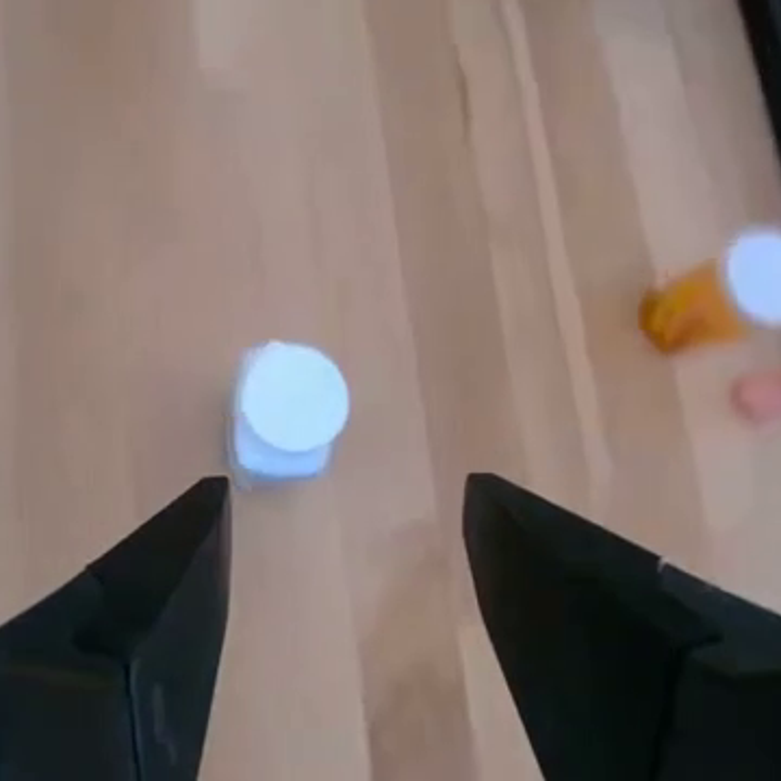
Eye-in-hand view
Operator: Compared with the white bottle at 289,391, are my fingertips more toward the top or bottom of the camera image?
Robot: Bottom.
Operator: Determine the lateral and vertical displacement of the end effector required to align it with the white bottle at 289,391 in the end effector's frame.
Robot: Left by 0.010 m, down by 0.033 m.
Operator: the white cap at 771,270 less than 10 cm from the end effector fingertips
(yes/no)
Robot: No.
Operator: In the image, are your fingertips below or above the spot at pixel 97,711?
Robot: Above.
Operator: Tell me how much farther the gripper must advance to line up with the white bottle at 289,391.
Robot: Approximately 0.139 m.
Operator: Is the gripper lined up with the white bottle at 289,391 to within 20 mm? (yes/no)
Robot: No.
